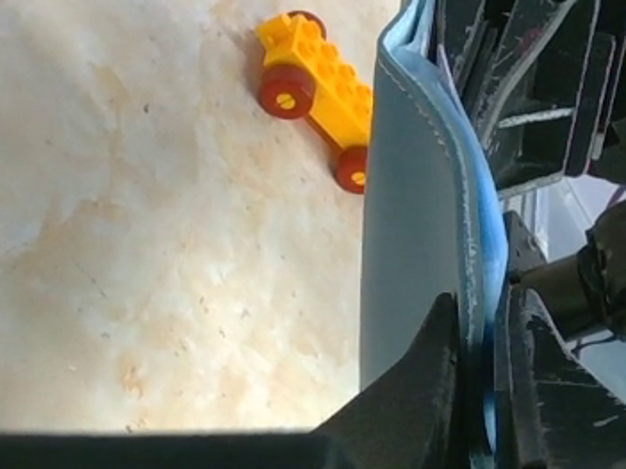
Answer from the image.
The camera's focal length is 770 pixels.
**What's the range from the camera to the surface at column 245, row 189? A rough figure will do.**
0.37 m

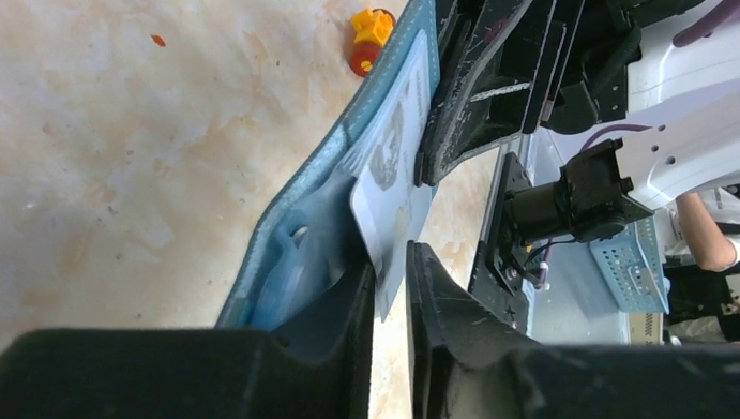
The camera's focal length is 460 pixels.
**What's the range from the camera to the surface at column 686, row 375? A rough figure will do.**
0.03 m

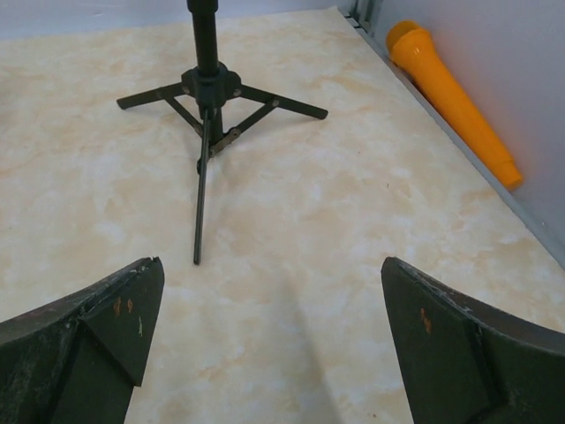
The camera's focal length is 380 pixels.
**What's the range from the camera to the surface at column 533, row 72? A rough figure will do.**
0.33 m

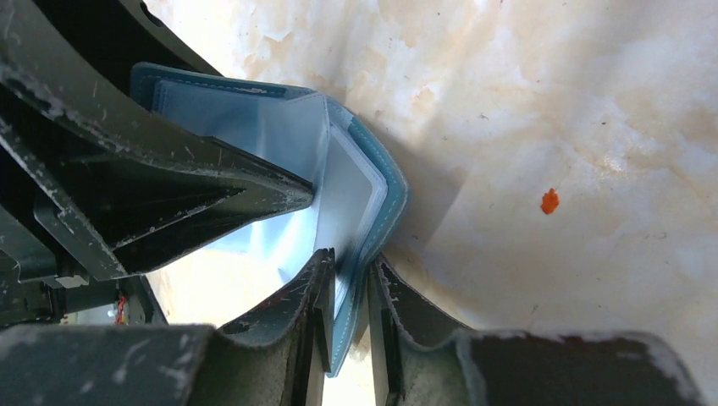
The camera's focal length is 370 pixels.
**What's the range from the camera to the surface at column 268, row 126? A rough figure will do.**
0.16 m

